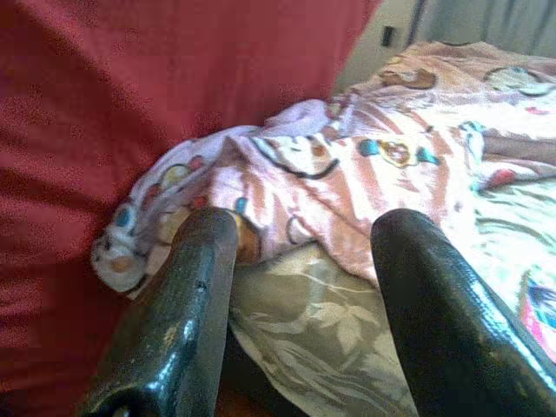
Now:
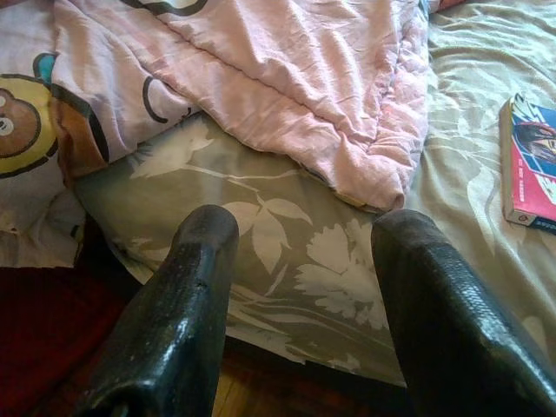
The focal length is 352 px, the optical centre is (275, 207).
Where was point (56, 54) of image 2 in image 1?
[247, 198]
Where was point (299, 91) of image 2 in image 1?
hidden
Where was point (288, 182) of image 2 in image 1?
[366, 296]
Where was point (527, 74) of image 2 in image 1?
[549, 247]
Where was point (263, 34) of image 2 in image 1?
[361, 197]
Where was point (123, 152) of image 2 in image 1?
[268, 258]
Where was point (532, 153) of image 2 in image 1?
[540, 309]
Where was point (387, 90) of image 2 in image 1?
hidden
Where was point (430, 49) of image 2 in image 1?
[477, 217]
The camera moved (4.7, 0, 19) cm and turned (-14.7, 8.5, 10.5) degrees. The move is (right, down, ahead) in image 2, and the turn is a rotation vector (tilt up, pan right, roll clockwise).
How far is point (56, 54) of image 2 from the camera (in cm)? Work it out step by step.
In image 1: (247, 198)
Lens distortion: small
Without the rotation = (247, 198) rotated by (14.7, -8.5, -10.5) degrees = (181, 115)
Disparity in x = 181 - 56 = 125 px
Pixels from centre = 181 - 275 = -94 px
Depth = (focal length * move right - pixels from centre * move ahead) / disparity = (352 * 4.7 - (-94) * 19) / 125 = (1654.4 - (-1786)) / 125 = 3440.4 / 125 = 27.5 cm
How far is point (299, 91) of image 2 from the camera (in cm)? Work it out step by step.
In image 1: hidden, so can't triangulate
Depth ≈ 30.4 cm
